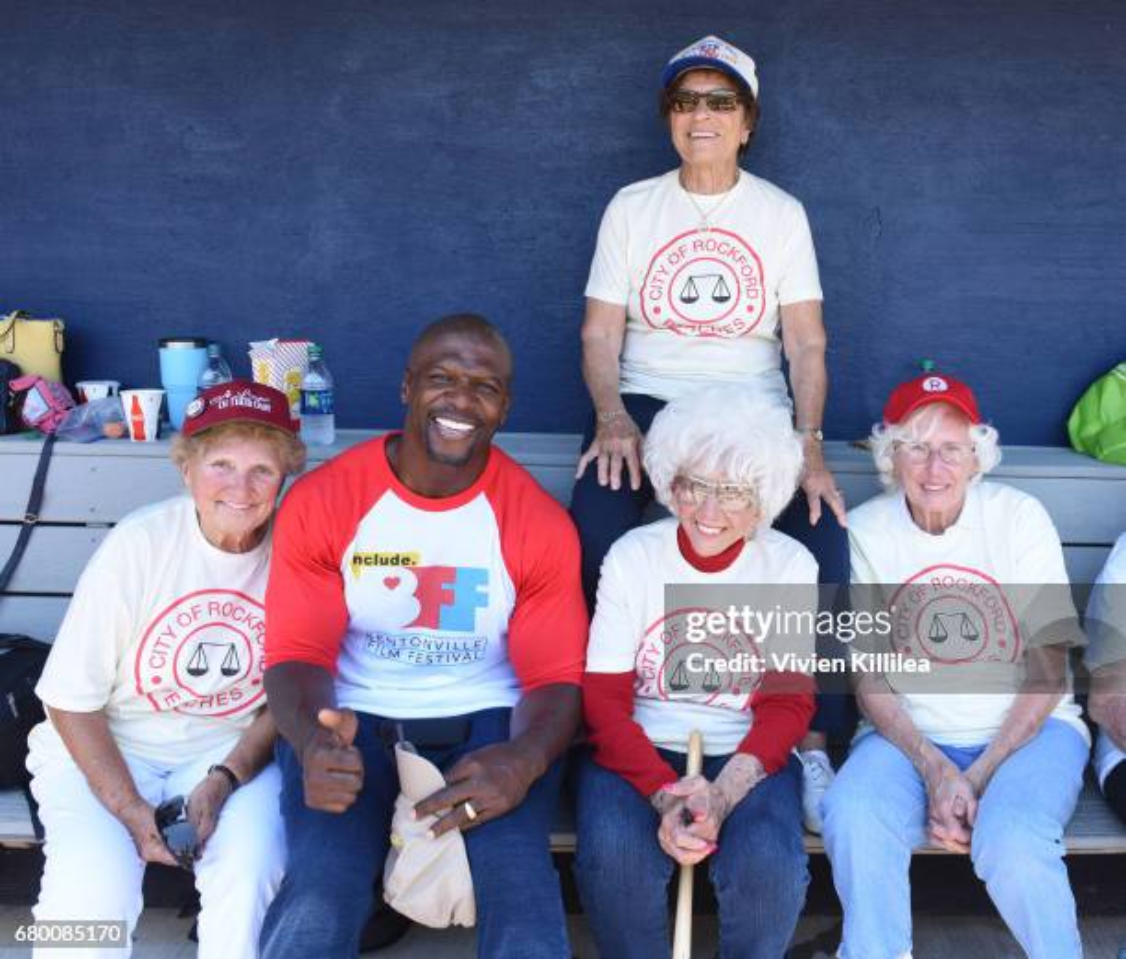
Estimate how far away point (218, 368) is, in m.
3.305
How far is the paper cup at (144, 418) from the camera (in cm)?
310.9
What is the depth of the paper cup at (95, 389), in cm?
327.5
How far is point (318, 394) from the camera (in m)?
3.170
